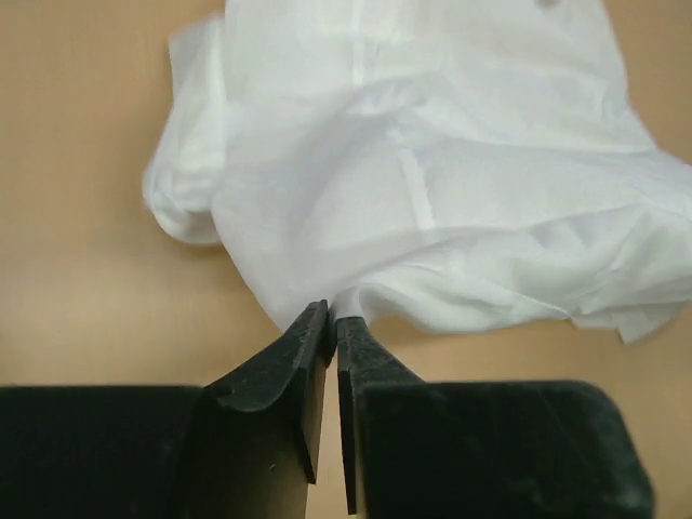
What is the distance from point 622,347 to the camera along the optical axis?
423 millimetres

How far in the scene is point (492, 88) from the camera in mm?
360

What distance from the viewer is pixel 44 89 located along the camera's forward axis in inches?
10.24

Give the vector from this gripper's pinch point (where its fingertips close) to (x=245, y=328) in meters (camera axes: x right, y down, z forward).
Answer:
(-0.064, 0.026, 0.137)

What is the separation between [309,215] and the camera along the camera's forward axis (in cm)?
23.6

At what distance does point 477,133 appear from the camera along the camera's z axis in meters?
0.329

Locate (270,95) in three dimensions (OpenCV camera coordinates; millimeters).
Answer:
(-53, -116, 288)

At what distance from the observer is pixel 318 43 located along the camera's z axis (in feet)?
1.014

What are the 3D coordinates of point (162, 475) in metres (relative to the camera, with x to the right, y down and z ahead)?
(-0.013, 0.015, 0.030)

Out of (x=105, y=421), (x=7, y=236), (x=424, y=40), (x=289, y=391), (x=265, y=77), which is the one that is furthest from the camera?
(x=424, y=40)

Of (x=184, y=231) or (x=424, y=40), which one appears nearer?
(x=184, y=231)

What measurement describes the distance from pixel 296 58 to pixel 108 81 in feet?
0.413

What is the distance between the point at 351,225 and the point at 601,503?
0.210 m

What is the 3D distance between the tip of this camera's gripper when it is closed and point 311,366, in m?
0.060

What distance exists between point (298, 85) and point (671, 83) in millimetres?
498

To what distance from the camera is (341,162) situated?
10.35 inches

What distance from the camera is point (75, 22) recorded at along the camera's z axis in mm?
272

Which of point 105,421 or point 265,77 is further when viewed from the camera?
point 265,77

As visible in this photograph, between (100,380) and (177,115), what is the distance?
0.547ft

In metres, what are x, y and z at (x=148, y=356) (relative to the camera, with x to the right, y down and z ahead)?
(-0.124, 0.056, 0.261)

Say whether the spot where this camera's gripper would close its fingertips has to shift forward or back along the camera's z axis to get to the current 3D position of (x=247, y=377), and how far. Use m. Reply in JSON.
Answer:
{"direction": "back", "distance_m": 0.067}

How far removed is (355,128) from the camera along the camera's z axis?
28.9cm

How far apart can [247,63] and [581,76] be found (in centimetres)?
32.5

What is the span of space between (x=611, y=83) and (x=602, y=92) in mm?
23

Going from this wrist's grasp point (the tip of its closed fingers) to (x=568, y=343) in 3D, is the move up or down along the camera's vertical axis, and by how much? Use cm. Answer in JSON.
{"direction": "down", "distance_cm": 5.7}

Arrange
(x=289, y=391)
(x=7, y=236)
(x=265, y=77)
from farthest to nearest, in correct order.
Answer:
(x=265, y=77) > (x=7, y=236) > (x=289, y=391)

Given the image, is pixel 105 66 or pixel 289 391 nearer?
pixel 289 391
